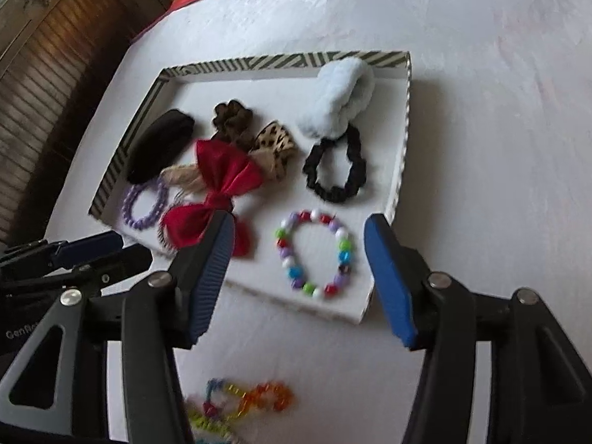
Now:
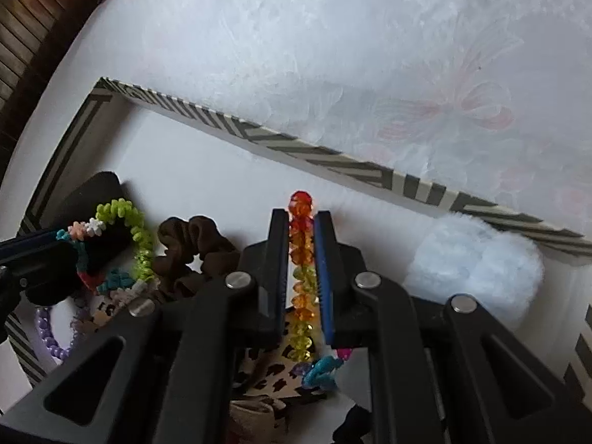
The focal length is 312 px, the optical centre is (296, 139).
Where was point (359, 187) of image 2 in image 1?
[298, 72]
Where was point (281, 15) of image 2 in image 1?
[256, 21]
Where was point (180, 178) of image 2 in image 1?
[218, 100]
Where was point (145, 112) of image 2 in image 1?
[190, 84]
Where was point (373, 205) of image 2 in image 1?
[305, 80]
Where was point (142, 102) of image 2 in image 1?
[190, 77]
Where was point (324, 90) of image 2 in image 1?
[278, 44]
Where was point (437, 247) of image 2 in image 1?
[323, 70]
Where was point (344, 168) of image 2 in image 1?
[288, 63]
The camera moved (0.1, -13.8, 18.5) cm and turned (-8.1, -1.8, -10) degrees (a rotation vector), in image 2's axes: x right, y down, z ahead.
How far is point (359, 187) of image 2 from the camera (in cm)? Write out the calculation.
In image 1: (298, 72)
Lens distortion: small
Without the rotation = (298, 72) rotated by (8.1, 1.8, 10) degrees = (324, 27)
Shift in y = 27 - 187 = -160 px
Pixels from centre = 27 - 139 = -112 px
Depth = (focal length * move down - pixels from centre * move ahead) / shift = (312 * (-13.8) - (-112) * 18.5) / (-160) = (-4305.6 - (-2072)) / (-160) = -2233.6 / (-160) = 14.0 cm
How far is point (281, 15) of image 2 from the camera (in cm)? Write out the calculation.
In image 1: (256, 21)
Lens distortion: too large to triangulate
Depth ~ 16.9 cm
